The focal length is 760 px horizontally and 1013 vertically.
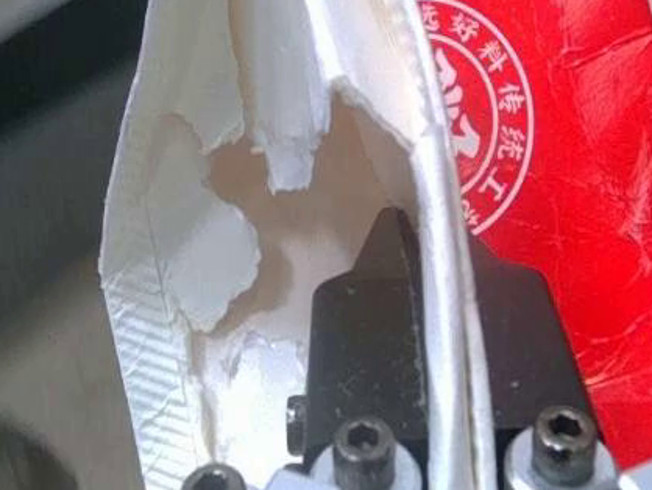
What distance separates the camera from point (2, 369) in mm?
1041

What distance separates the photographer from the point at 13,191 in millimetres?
1062

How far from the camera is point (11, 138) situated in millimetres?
1043

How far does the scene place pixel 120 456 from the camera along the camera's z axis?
3.068ft

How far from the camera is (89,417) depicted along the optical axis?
3.207 ft
